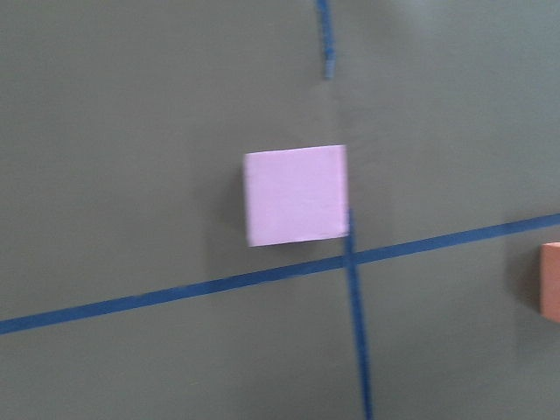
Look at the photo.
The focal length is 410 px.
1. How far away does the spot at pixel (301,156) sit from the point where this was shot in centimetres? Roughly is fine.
26 cm
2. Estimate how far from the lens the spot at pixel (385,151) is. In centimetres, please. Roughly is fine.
33 cm
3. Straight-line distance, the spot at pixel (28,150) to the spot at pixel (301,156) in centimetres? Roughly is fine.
20 cm
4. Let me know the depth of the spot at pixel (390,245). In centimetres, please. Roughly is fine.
33 cm
